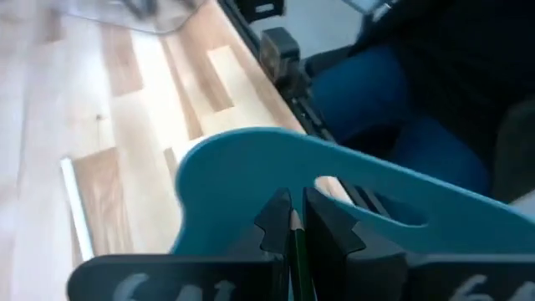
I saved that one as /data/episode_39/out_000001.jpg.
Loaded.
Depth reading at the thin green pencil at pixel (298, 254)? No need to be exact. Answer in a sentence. Along the camera's viewing axis, the thin green pencil at pixel (298, 254) is 0.08 meters out.
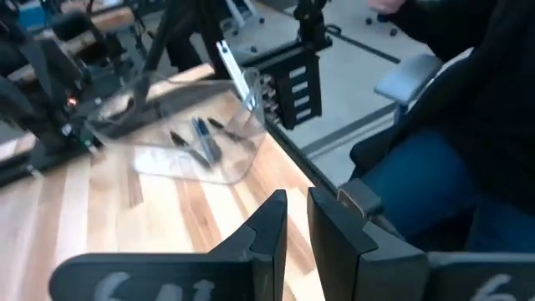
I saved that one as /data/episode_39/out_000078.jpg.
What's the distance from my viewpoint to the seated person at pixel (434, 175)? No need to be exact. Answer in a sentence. The seated person at pixel (434, 175) sits 0.55 meters from the camera.
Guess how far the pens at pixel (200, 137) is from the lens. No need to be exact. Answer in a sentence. The camera depth at the pens at pixel (200, 137) is 0.49 meters.
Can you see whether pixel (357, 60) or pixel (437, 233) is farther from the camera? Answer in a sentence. As for pixel (357, 60) and pixel (437, 233), the farther away is pixel (357, 60).
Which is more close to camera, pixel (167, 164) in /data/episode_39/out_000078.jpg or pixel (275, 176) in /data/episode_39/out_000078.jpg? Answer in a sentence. Comparing how far pixel (167, 164) in /data/episode_39/out_000078.jpg and pixel (275, 176) in /data/episode_39/out_000078.jpg are from the camera, the nearer is pixel (275, 176) in /data/episode_39/out_000078.jpg.
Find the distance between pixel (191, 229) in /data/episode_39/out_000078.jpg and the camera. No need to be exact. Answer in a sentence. The camera depth at pixel (191, 229) in /data/episode_39/out_000078.jpg is 0.36 meters.
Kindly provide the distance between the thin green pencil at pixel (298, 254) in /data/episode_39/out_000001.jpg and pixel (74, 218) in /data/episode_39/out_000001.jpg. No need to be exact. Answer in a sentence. The vector from the thin green pencil at pixel (298, 254) in /data/episode_39/out_000001.jpg to pixel (74, 218) in /data/episode_39/out_000001.jpg has a length of 0.23 meters.
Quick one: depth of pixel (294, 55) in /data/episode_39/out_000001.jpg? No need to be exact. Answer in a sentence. The distance between the camera and pixel (294, 55) in /data/episode_39/out_000001.jpg comes out to 0.28 meters.
